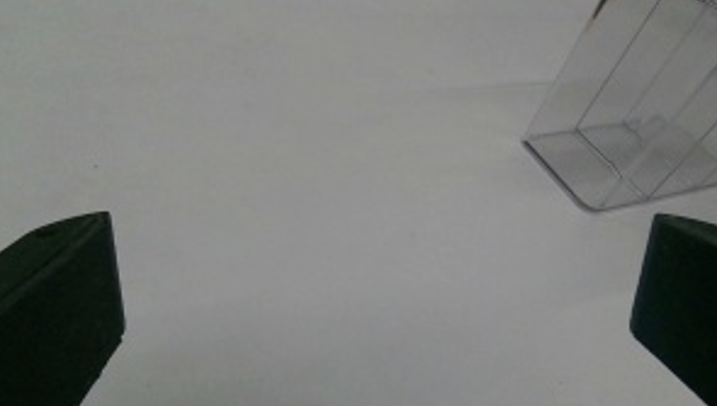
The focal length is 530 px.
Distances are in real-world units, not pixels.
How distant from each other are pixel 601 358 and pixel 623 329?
0.021m

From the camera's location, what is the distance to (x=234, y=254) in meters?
0.200

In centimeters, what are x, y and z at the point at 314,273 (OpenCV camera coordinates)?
(-1.7, 2.7, 20.2)

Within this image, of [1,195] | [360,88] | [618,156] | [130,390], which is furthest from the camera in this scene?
[360,88]

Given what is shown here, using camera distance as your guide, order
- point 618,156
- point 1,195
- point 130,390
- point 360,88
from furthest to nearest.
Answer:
point 360,88 → point 618,156 → point 1,195 → point 130,390

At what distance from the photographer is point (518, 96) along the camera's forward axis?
0.331 meters

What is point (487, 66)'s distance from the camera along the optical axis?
34.8 centimetres

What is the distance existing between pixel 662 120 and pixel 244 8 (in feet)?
0.793

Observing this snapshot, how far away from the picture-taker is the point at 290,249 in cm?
20.7

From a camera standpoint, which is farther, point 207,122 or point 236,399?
point 207,122

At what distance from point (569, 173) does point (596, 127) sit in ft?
0.092

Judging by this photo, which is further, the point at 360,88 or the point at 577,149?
the point at 360,88

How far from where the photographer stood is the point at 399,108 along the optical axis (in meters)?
0.294

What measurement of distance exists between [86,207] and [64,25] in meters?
0.134

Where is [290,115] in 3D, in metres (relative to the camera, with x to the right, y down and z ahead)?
(-0.035, -0.044, 0.268)

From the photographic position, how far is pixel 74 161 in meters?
0.214

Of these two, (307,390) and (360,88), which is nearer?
(307,390)

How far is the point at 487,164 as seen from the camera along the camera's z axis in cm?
27.4

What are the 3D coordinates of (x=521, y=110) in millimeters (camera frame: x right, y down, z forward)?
(96, -55, 319)

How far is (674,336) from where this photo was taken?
8.9 centimetres

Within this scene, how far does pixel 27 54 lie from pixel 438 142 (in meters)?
0.209

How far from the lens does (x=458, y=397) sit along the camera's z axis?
0.179m

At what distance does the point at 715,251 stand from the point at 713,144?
21.6 cm
